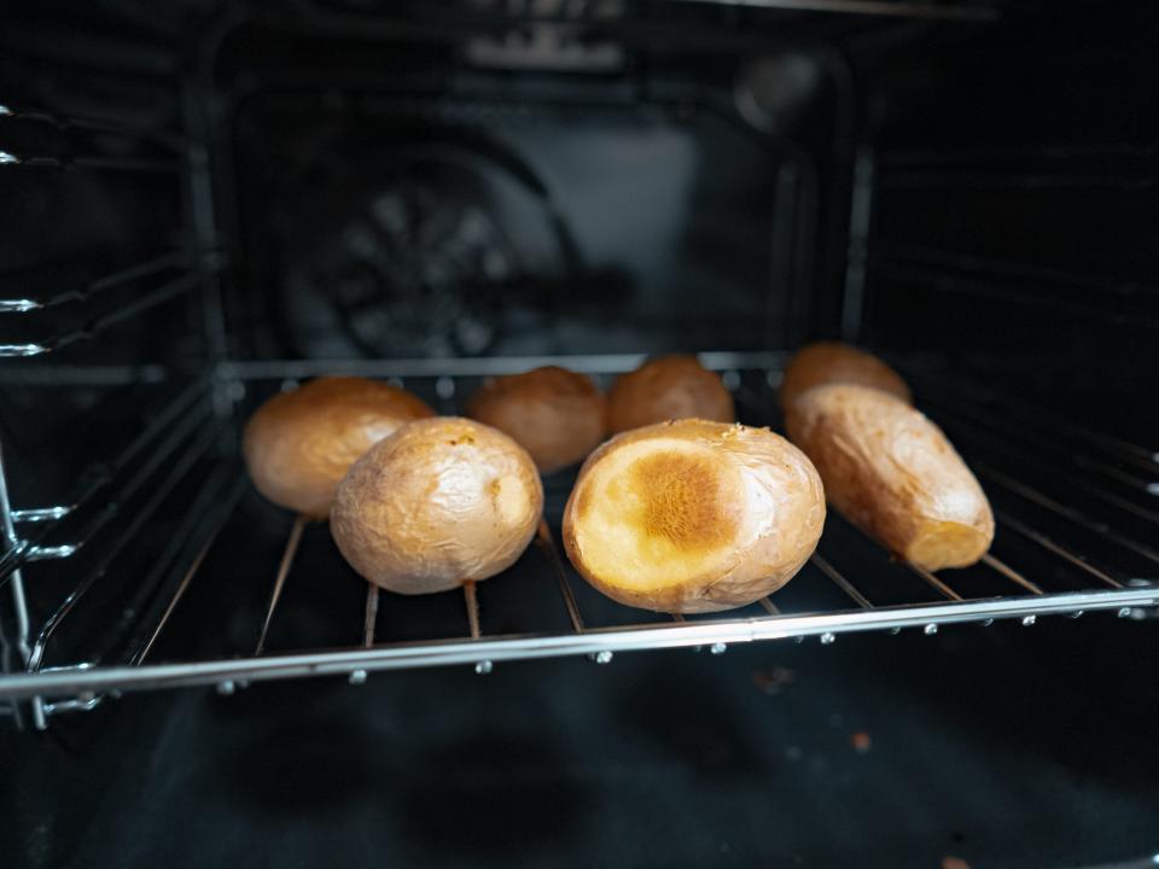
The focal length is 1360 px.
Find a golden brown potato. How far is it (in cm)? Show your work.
Location: (692, 517)
Edges: (564, 529), (822, 502)
Size in pixels = sqrt((822 - 564)**2 + (529 - 502)**2) = 259 px
Actual size ~ 8.5 cm
Depth = focal length * actual size / size in pixels = 1360 * 8.5 / 259 = 44.6 cm
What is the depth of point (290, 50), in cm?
62.7
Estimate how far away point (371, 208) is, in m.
0.642
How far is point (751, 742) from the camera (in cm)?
54.9
